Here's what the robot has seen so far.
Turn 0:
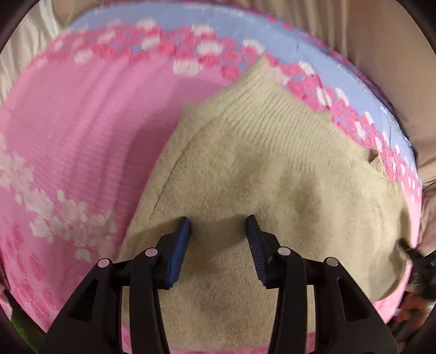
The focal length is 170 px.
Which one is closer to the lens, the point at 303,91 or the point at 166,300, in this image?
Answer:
The point at 166,300.
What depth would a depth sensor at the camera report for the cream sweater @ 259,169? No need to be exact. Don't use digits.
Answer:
Thirteen centimetres.
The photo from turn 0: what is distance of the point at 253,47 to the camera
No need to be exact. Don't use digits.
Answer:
Twenty-one centimetres.
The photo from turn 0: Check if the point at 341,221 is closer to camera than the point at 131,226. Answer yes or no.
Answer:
No.
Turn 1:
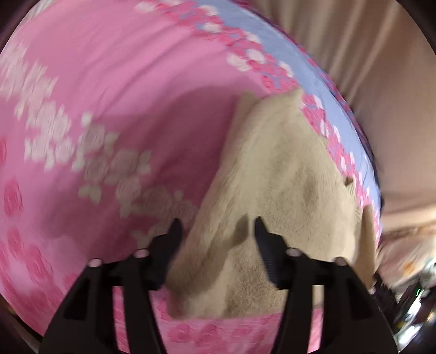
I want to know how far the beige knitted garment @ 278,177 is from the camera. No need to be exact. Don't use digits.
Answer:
Sixteen centimetres.
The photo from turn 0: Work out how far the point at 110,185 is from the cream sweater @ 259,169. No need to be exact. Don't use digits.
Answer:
Thirteen centimetres.
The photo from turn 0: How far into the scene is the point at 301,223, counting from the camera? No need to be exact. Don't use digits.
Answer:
Twelve centimetres.
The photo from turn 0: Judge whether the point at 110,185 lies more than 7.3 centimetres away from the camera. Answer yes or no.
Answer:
Yes.
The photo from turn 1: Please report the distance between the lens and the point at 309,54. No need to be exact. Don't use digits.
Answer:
Thirty-five centimetres.
